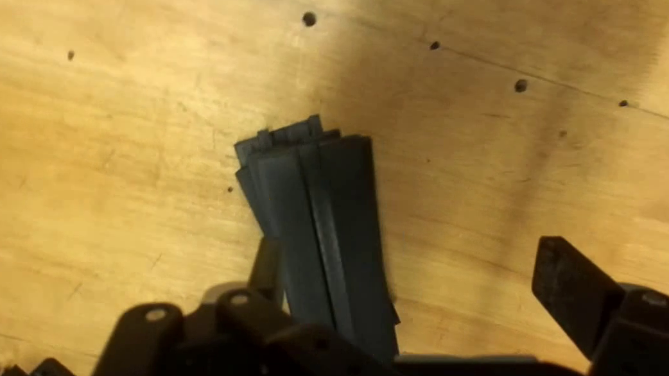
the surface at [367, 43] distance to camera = 328 mm
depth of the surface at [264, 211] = 321 mm
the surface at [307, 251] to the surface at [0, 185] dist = 233 mm
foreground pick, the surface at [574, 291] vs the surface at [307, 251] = the surface at [574, 291]
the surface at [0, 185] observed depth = 341 mm
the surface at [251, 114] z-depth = 336 mm
